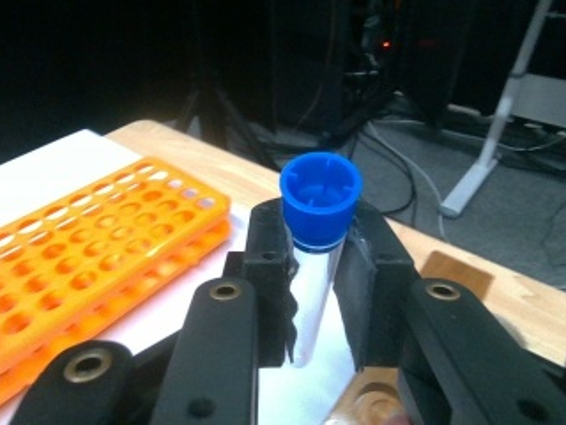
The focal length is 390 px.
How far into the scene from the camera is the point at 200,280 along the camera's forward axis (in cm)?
32.5

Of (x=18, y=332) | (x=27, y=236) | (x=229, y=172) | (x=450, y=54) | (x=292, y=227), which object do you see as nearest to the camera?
(x=292, y=227)

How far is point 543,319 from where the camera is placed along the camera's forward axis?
31.9 centimetres

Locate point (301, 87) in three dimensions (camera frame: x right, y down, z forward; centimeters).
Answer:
(7.3, -49.5, 152.6)

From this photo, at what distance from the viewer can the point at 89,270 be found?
0.270 m

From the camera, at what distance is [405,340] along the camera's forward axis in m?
0.075

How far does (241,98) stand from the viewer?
59.29 inches

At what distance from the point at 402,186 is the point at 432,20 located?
26.49 inches

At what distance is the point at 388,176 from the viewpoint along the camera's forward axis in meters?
1.572

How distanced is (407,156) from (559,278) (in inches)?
29.20

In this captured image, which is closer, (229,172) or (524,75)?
(229,172)

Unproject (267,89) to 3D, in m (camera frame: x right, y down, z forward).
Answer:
(-0.056, -0.455, 1.419)

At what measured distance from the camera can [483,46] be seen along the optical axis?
69.89 inches

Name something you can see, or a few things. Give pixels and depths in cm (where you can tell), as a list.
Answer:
- glass [310,293]
- blue cap [321,199]: 7.3 cm

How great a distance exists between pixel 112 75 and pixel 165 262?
1180 mm

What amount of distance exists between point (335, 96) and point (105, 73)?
0.845m

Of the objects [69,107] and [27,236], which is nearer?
[27,236]

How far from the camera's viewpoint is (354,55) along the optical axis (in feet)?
5.295
